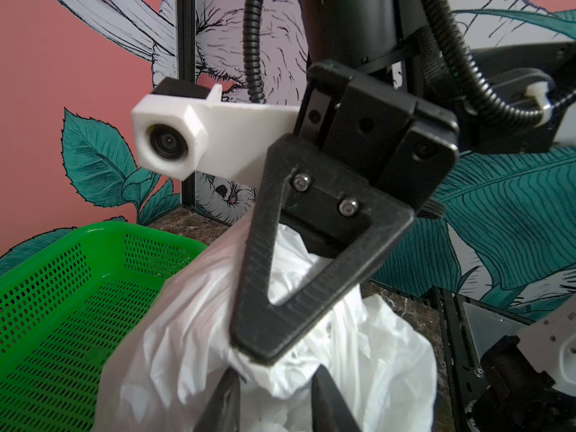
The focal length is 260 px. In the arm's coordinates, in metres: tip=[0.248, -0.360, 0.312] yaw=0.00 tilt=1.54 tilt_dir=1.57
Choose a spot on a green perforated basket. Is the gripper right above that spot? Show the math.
Green perforated basket: pixel (24, 265)
Where the gripper would land: (272, 376)
Offset right in the image ≈ -0.333 m
Offset up in the image ≈ 0.245 m
Image right, in the arm's axes = (cos(yaw), sin(yaw)) = (cos(0.00), sin(0.00)) = (1.000, 0.000)
Image up, in the arm's axes = (-sin(yaw), cos(yaw)) = (0.000, 1.000)
Move = offset right · image right + offset up · image up = -0.333 · (1.000, 0.000) + 0.245 · (0.000, 1.000) = (-0.333, 0.245) m
New position = tip + move = (0.248, -0.360) + (-0.333, 0.245) = (-0.085, -0.115) m
Length of the move = √((-0.333)² + 0.245²) = 0.413 m
Lined up (within 0.02 m)? 0.413 ≥ 0.02, so no
